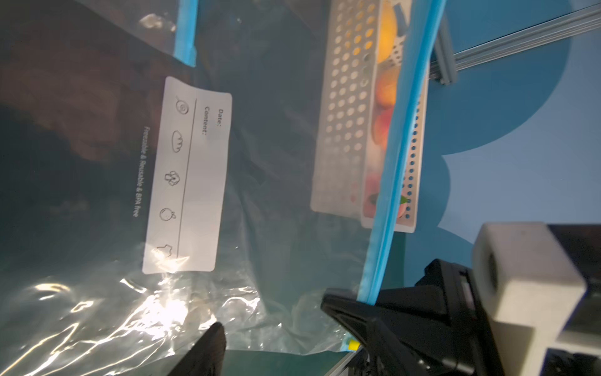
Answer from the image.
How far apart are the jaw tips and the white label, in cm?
12 cm

